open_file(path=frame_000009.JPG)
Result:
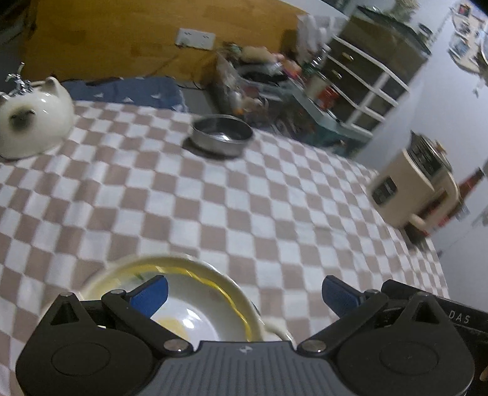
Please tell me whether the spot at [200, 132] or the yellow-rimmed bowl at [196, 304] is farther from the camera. spot at [200, 132]
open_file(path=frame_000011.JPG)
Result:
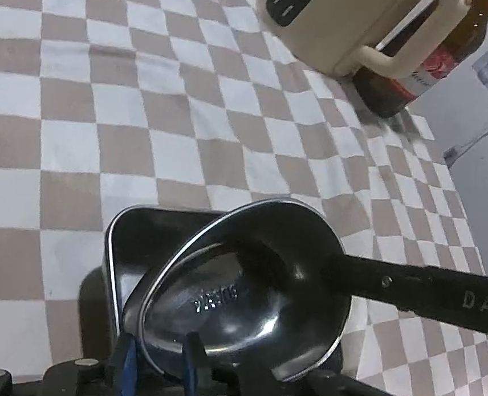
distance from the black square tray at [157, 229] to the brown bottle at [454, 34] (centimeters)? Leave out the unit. 39.7
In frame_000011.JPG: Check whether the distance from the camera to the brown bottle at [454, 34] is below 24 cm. no
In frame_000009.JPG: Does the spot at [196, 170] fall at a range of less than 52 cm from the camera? yes
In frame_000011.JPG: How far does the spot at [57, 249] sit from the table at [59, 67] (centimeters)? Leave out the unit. 14.3
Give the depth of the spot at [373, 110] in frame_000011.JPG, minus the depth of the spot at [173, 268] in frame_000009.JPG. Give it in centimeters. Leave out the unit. 30.4
